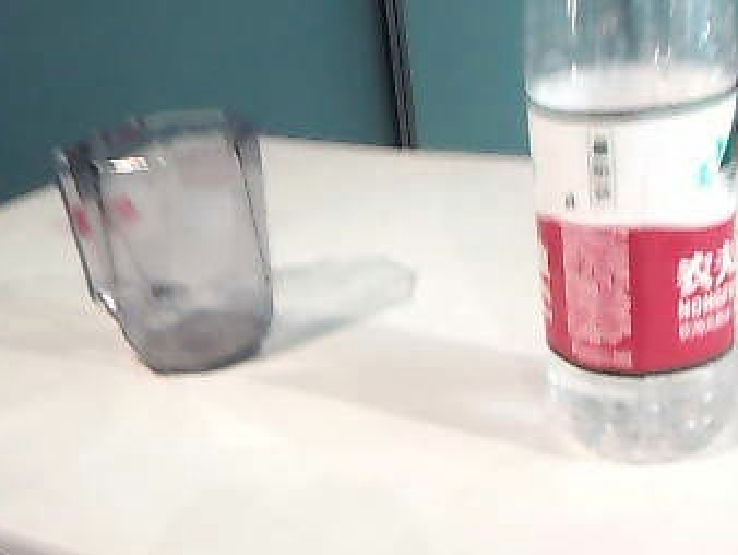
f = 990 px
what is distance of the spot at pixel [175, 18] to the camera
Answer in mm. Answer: 1685 mm
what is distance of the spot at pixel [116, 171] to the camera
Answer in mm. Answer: 405 mm
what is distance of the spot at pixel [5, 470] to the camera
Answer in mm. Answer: 397 mm
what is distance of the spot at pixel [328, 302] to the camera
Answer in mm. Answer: 505 mm
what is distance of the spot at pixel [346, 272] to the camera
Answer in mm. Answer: 539 mm
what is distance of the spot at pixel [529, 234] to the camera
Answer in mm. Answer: 556 mm
